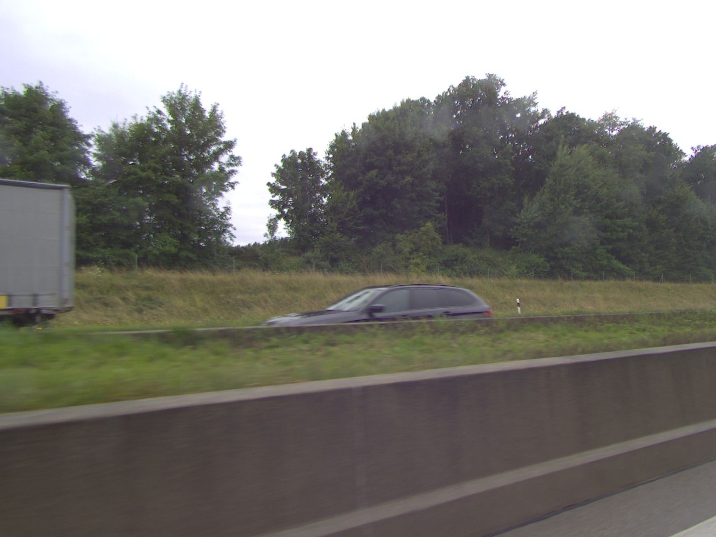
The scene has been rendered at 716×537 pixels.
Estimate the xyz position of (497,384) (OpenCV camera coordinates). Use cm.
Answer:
(89, 71, 293)

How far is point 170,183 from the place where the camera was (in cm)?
3528

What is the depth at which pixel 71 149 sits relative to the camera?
34.4 metres

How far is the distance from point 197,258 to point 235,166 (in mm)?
7524

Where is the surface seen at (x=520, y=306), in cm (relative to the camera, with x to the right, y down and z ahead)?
(233, 52, 659)

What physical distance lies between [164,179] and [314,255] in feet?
42.4

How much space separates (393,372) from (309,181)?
1827 inches

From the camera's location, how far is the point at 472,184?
59356mm

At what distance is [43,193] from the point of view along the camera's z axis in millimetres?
12444

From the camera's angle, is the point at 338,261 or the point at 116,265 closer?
the point at 116,265

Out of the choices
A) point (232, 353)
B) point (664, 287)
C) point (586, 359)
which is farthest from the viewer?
point (664, 287)

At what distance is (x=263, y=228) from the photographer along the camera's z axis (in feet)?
132

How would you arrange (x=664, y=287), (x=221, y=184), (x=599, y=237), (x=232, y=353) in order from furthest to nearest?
(x=599, y=237) > (x=664, y=287) > (x=221, y=184) > (x=232, y=353)

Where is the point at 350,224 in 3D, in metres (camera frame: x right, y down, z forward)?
(-0.65, -4.22, 47.67)

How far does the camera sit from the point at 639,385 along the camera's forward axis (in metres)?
3.51

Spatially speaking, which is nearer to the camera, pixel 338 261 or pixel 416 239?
pixel 338 261

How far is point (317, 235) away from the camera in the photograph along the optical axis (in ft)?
154

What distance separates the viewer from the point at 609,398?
11.1ft

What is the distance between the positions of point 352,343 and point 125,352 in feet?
6.42

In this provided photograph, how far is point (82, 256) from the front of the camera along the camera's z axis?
12.8 m

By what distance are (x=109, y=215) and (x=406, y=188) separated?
40.0 meters

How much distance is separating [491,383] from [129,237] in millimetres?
12533

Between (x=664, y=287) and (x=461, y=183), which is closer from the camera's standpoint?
(x=664, y=287)
